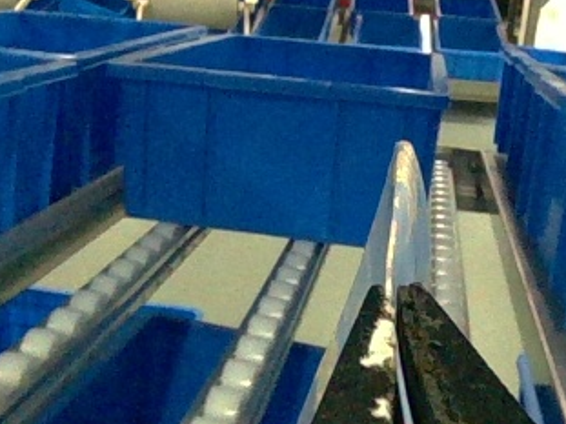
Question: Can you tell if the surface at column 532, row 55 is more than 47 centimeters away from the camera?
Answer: Yes.

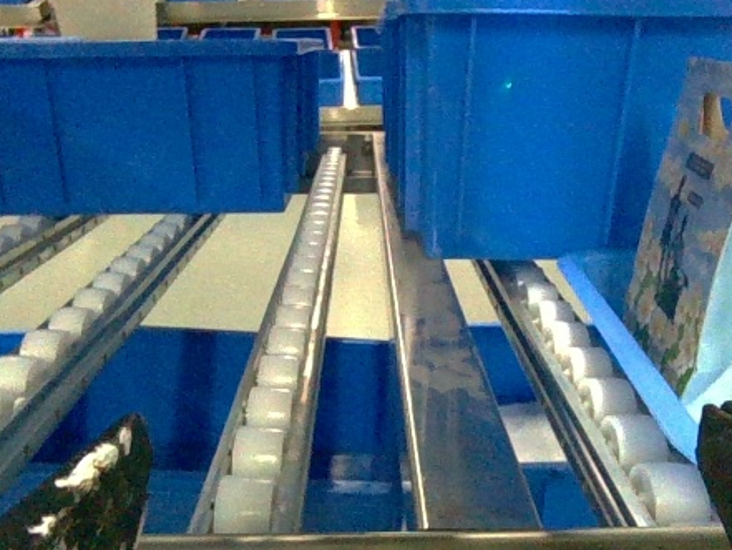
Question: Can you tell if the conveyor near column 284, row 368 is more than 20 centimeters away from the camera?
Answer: Yes.

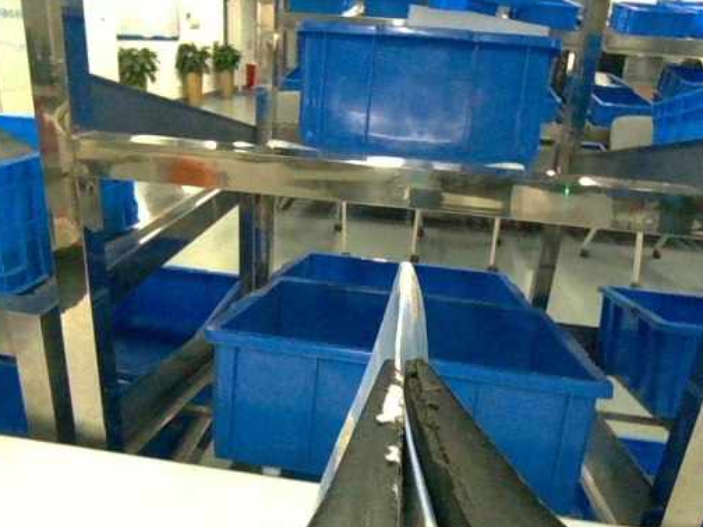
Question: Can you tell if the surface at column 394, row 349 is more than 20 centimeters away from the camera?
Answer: No.

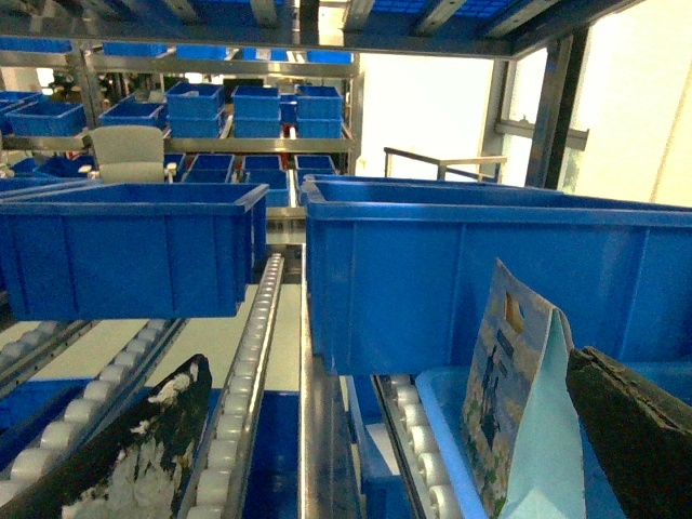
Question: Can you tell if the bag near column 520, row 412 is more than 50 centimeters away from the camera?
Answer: No.

